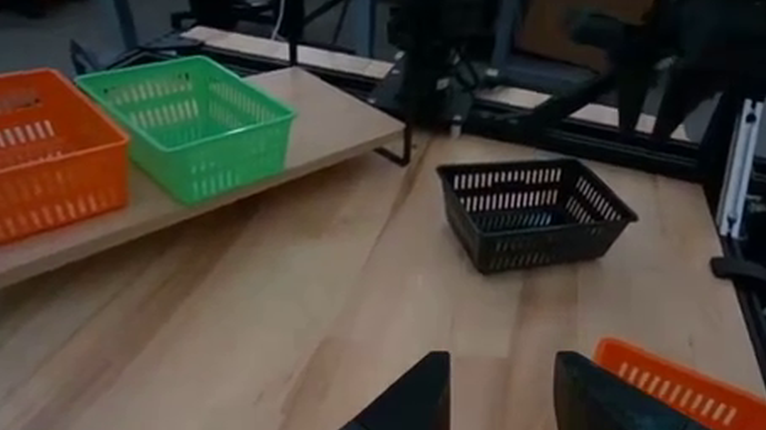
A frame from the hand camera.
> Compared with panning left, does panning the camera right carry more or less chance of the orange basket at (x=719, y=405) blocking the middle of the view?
More.
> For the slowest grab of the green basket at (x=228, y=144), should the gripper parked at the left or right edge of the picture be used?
Right.
